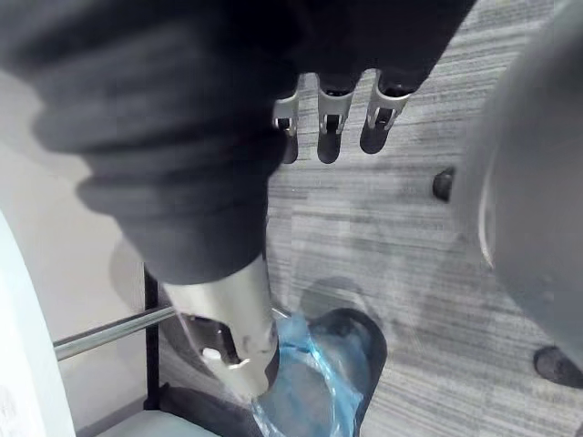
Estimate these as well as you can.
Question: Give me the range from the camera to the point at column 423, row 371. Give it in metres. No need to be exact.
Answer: Its depth is about 0.58 m.

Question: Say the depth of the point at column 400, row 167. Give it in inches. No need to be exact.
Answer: Roughly 23 in from the viewpoint.

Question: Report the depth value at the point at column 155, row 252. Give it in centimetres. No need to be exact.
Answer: The camera is 5 cm from the point at column 155, row 252.

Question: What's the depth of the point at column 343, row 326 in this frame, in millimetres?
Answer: It's about 627 mm away.

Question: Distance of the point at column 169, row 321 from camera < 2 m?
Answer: yes

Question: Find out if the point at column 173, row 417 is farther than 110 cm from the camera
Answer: no

